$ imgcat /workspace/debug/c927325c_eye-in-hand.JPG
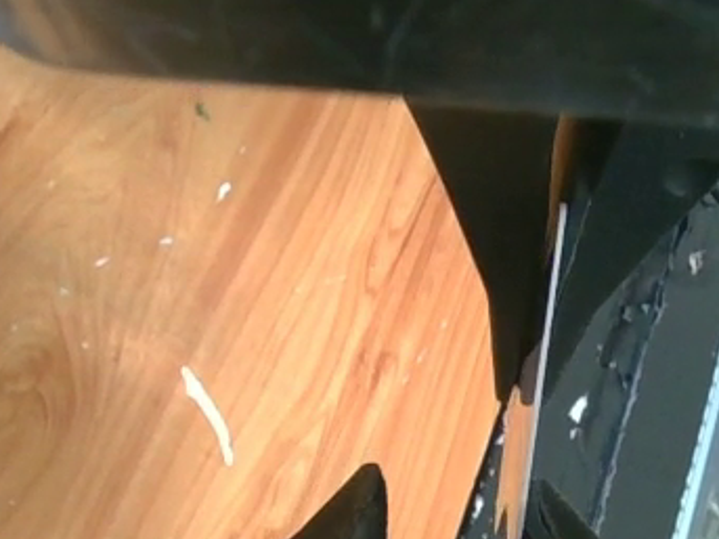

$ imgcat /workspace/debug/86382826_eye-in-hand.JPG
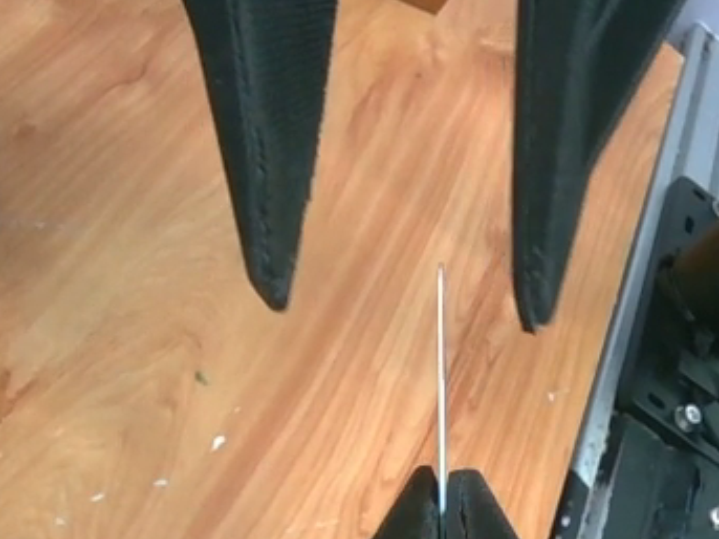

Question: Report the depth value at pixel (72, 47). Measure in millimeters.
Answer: 399mm

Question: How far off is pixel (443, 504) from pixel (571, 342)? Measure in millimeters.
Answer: 332mm

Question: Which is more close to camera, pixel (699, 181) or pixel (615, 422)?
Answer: Pixel (615, 422)

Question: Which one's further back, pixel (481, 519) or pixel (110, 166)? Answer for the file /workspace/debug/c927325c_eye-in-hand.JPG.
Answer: Pixel (481, 519)

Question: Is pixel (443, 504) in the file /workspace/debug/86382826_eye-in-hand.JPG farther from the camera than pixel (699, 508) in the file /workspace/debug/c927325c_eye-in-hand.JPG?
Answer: No

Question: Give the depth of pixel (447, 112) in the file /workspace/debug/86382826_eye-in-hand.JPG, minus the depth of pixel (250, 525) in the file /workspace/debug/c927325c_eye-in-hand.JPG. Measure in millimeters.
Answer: 207mm

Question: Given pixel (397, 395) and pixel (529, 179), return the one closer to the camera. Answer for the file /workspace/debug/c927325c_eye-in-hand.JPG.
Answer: Pixel (529, 179)

